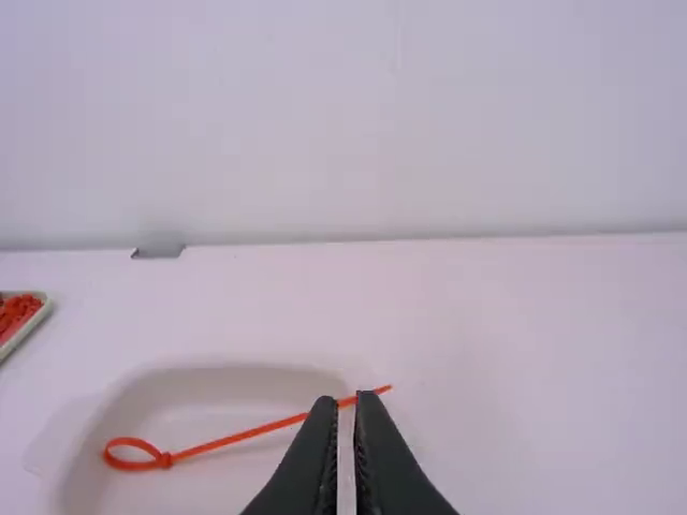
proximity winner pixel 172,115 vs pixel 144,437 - pixel 144,437
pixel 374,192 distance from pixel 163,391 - 14 inches
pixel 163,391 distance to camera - 13 inches
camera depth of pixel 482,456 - 12 inches
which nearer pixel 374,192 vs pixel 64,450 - pixel 64,450
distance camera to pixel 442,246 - 22 inches
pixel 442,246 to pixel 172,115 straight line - 15 inches
